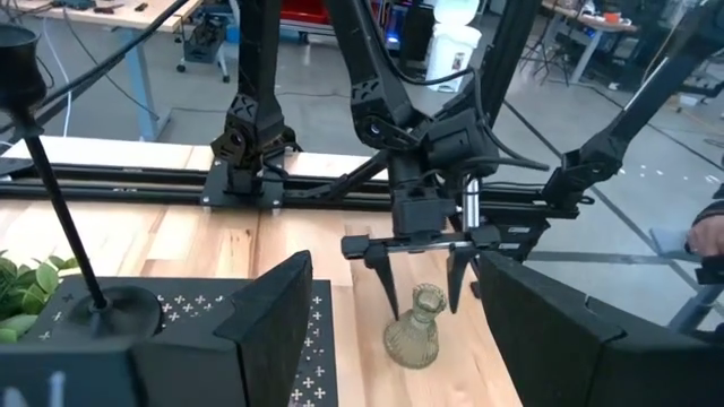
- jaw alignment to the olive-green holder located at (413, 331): right: 0.045 m, down: 0.227 m
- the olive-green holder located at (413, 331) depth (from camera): 0.427 m
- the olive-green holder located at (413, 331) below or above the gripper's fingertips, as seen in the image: below
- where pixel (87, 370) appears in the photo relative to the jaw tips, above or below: below
